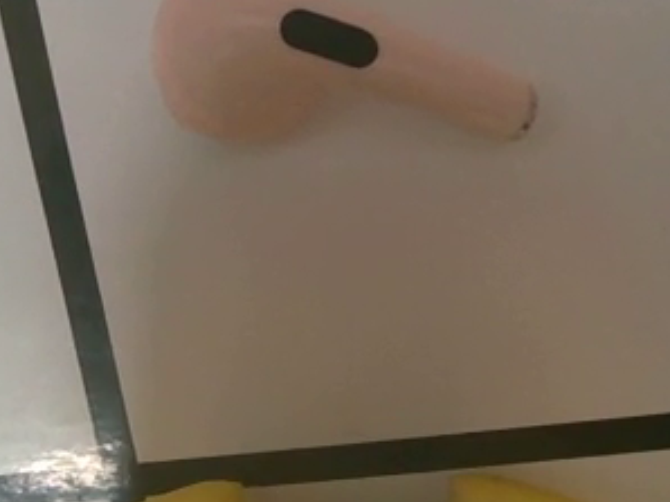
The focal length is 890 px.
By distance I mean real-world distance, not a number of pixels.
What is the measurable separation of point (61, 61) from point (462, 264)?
4.3 centimetres

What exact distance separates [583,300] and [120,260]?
0.05m

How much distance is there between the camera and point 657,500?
3.63 inches

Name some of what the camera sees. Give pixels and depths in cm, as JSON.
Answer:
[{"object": "pale pink earbud", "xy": [329, 68], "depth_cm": 7.1}]

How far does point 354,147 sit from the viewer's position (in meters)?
0.08

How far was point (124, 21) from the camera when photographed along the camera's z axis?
0.270 feet

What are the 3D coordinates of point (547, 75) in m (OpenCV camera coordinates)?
(0.019, -0.016, 0.081)

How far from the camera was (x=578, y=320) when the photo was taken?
3.43 inches

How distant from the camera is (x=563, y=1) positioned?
78 mm

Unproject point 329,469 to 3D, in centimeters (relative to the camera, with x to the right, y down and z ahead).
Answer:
(-0.1, 2.3, 9.4)

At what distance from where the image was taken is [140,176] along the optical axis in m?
0.09

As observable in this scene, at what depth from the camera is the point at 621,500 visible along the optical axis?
92 millimetres

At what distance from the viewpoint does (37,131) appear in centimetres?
8.6

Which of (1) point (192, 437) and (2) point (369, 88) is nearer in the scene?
(2) point (369, 88)

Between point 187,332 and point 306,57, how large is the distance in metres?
0.03
